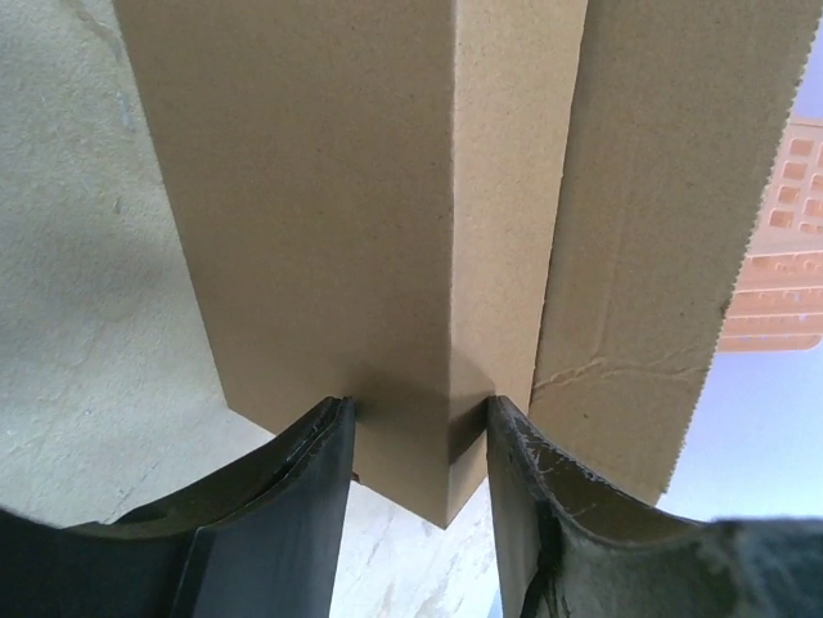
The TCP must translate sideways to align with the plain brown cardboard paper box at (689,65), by 2.5 inches right.
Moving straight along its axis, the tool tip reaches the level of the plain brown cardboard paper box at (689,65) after 1.7 inches.
